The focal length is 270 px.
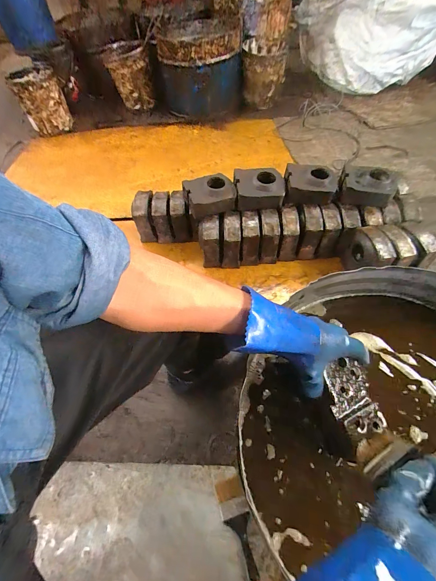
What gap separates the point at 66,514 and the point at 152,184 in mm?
1422

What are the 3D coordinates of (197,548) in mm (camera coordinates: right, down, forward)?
(-45, 568, 610)

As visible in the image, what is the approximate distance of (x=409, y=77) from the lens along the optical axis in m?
1.992

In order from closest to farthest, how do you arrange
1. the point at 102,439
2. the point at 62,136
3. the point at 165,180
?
1. the point at 102,439
2. the point at 165,180
3. the point at 62,136

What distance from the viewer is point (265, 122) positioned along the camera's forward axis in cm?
176.7

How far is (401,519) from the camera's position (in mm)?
233

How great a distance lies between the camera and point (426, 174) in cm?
142.1

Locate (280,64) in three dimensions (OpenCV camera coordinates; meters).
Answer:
(0.383, -1.379, 1.628)

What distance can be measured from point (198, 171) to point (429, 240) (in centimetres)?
123.8

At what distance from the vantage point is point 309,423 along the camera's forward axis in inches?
18.66

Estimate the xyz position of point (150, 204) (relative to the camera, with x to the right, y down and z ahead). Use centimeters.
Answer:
(-28.4, -36.4, 114.3)

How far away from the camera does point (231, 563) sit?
59.4 cm

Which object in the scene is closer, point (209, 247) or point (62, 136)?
point (209, 247)

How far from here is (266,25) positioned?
1663 millimetres

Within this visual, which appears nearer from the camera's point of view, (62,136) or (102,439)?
(102,439)

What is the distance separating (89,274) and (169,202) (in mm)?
923

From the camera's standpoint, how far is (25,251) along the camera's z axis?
0.222m

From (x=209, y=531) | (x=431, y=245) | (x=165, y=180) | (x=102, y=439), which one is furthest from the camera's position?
(x=165, y=180)

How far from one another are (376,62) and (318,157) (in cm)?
85.9

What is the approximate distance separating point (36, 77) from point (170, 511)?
2.638 metres

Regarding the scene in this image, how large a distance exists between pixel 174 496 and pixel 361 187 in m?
1.153

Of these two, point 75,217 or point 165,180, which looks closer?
point 75,217

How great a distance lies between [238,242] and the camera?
998mm
